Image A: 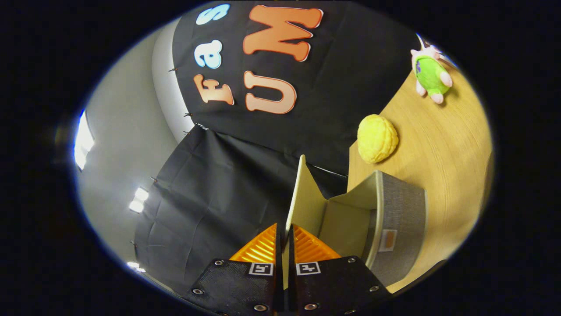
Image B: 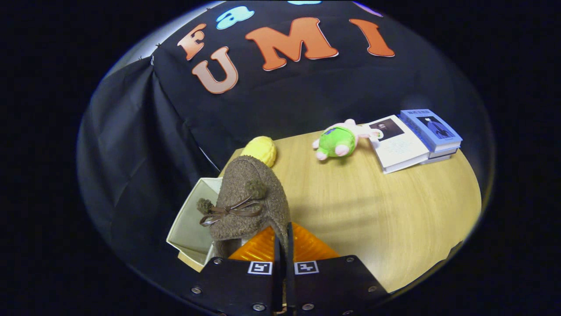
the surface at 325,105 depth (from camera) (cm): 63.4
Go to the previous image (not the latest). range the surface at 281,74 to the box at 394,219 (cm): 73.3
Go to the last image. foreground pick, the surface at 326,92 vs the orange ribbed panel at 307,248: orange ribbed panel at 307,248
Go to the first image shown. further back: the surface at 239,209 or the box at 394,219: surface at 239,209
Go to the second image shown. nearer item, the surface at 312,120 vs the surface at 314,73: surface at 314,73
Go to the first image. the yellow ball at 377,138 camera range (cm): 35.1
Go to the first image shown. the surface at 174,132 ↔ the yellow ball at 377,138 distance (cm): 326.7
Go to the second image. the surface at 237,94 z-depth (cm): 66.4
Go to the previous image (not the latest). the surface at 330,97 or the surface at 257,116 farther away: surface at 257,116
